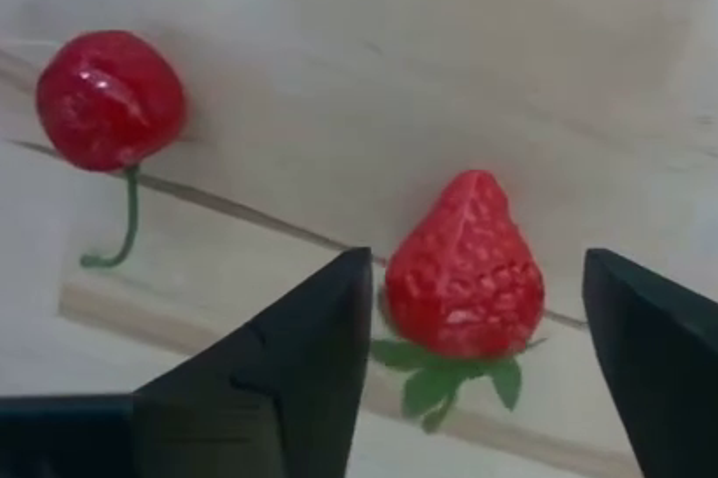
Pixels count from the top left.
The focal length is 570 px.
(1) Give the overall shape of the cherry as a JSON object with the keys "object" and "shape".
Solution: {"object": "cherry", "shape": "round"}
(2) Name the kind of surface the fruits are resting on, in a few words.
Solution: Pale, wood-look surface
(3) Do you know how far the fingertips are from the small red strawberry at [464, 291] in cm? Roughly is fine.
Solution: ~1 cm.
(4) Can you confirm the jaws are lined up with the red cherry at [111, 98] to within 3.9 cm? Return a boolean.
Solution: False
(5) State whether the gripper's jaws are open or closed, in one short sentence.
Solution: The gripper's jaws are open.
